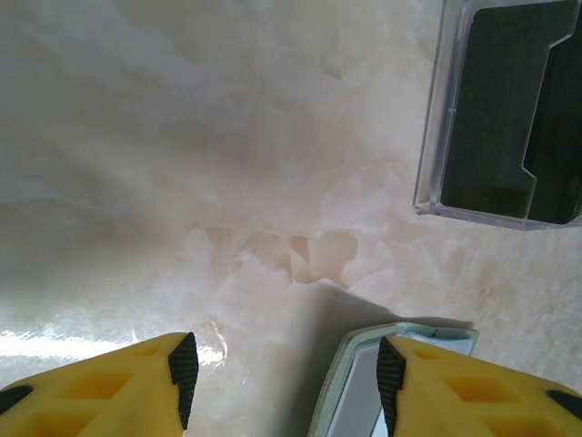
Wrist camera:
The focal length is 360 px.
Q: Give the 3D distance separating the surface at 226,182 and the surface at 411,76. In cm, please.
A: 9.9 cm
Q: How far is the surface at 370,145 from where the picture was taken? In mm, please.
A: 158 mm
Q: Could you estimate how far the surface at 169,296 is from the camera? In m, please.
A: 0.125 m
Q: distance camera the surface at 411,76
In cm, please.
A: 16.0 cm
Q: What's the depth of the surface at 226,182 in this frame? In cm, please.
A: 12.6 cm
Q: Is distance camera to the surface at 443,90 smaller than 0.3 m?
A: yes
